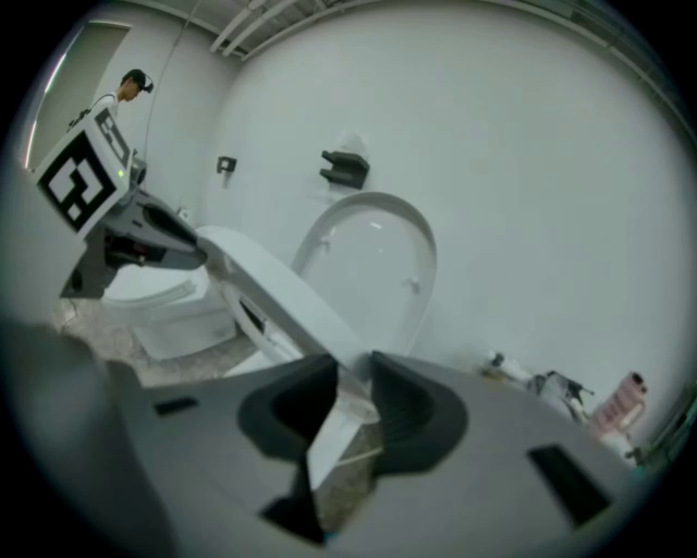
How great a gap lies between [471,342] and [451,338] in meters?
0.07

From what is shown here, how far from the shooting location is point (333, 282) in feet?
1.44

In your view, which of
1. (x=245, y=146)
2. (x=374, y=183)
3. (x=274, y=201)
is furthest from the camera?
(x=245, y=146)

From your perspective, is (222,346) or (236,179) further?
(236,179)

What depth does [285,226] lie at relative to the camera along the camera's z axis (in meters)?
0.79

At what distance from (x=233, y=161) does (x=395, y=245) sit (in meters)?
1.43

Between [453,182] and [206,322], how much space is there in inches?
51.63

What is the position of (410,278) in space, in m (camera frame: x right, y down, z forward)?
(0.134, 0.010, 0.370)

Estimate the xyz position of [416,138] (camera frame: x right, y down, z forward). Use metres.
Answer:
(0.226, -0.479, 0.459)

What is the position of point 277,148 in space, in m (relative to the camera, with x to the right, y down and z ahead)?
(-0.437, -0.726, 0.759)

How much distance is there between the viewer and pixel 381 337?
38.9 centimetres

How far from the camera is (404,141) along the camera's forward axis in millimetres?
479

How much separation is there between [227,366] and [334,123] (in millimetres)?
1367

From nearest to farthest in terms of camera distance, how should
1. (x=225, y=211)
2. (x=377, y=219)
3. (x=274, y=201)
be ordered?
(x=377, y=219)
(x=274, y=201)
(x=225, y=211)

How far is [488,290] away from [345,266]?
462 millimetres

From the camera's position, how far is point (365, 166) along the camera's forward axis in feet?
1.73

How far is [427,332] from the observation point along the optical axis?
54.5 cm

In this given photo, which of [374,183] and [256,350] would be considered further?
[256,350]

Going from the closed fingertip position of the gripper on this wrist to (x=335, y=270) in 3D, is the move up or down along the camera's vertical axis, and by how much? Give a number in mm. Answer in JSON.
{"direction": "up", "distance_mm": 62}

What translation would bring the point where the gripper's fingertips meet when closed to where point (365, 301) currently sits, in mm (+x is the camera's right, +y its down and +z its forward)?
(39, 16, 301)

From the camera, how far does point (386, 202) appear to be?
0.38 m

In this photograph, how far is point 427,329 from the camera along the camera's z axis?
0.55 m

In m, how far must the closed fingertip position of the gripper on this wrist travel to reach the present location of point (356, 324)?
0.32

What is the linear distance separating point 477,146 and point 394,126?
304 mm

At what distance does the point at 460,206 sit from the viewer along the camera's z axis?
444 millimetres

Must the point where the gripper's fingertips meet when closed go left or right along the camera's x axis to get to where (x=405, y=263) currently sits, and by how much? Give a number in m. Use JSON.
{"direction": "right", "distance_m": 0.132}

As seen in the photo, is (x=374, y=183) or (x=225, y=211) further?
(x=225, y=211)
